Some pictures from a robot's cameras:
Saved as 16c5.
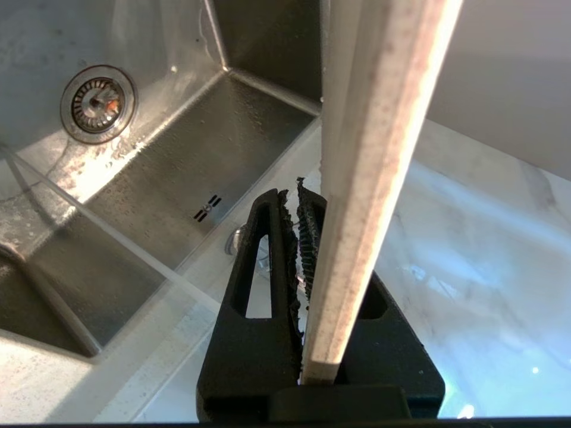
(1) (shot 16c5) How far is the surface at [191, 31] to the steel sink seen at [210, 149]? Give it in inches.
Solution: 7.3
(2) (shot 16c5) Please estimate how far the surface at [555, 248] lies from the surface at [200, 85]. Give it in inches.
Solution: 24.7
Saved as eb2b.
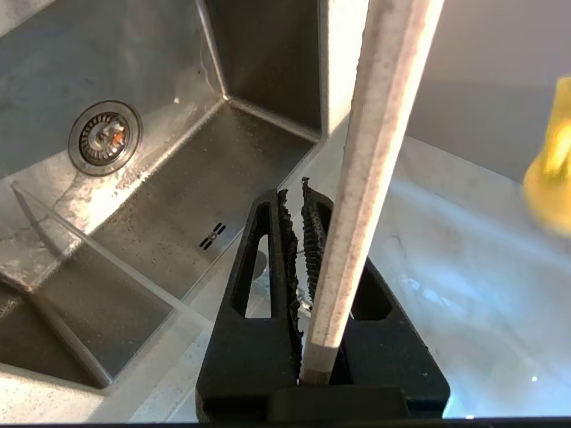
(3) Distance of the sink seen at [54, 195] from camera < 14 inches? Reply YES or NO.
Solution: NO
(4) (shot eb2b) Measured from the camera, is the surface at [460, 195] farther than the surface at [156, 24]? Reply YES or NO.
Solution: YES
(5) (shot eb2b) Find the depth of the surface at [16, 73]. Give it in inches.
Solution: 15.7
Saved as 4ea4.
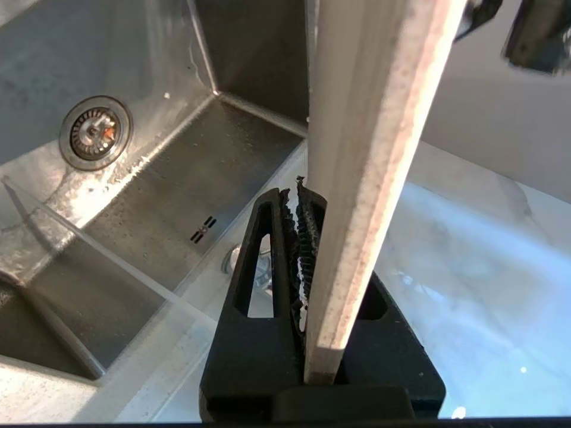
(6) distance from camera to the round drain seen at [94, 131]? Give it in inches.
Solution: 21.3
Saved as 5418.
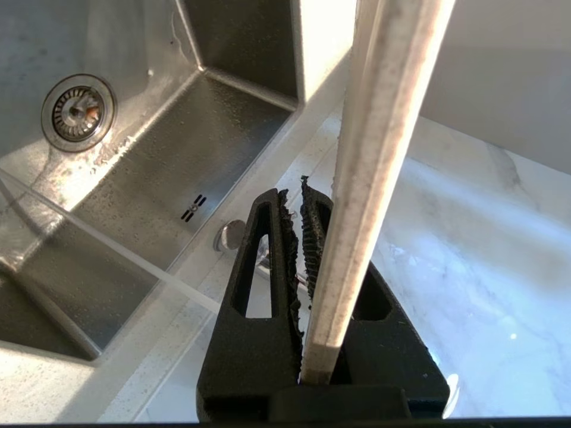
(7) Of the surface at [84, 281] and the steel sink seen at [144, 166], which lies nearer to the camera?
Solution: surface at [84, 281]
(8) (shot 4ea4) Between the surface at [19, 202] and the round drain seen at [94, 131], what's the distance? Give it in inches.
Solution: 5.6
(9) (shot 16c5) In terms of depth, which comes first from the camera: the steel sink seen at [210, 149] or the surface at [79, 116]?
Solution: surface at [79, 116]
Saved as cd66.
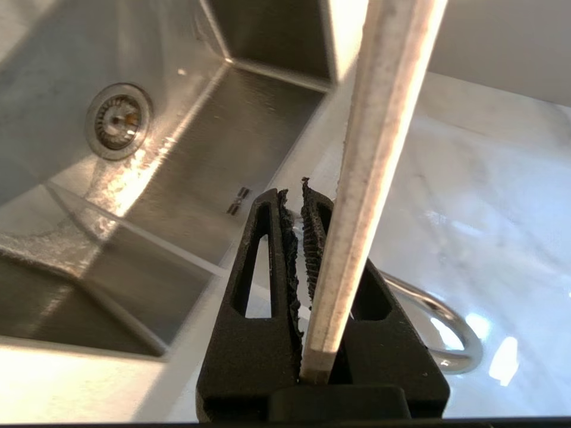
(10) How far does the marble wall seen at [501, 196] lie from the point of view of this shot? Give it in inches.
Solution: 24.9
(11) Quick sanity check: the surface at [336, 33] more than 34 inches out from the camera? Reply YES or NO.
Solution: NO
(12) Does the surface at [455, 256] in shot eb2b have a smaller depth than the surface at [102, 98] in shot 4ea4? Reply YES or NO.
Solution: NO
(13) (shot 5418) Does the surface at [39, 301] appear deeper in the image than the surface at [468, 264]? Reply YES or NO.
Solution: NO
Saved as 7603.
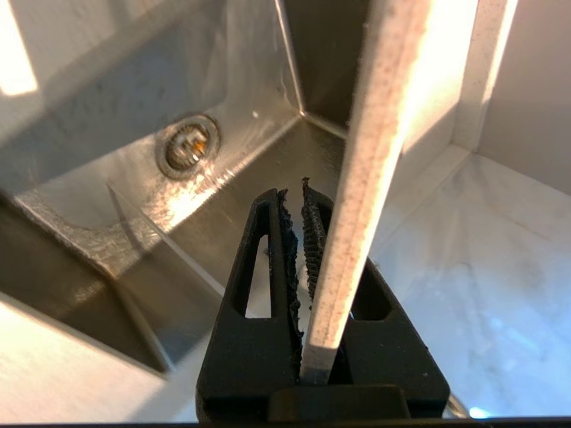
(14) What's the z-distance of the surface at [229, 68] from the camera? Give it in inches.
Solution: 22.8
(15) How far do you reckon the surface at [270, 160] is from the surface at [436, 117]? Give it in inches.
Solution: 11.7
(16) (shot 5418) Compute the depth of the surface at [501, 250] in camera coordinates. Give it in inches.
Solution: 24.9
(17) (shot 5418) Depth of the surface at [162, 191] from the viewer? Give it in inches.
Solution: 23.6
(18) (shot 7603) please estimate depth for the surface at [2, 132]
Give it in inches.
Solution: 8.6
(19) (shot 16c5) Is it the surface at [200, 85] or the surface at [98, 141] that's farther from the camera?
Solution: surface at [200, 85]
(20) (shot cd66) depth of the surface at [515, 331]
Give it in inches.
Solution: 21.8
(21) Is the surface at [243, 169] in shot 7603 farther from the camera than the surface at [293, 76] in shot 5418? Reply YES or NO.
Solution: YES
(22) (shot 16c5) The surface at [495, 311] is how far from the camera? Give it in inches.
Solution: 22.4
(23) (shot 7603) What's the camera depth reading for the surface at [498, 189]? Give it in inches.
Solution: 28.1
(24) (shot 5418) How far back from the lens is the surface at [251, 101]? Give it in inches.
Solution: 26.5
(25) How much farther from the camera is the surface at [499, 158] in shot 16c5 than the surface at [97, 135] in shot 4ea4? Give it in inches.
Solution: 5.8
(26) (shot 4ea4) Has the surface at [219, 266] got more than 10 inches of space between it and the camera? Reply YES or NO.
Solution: YES
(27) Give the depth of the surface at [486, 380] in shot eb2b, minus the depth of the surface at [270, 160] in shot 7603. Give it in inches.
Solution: -6.3
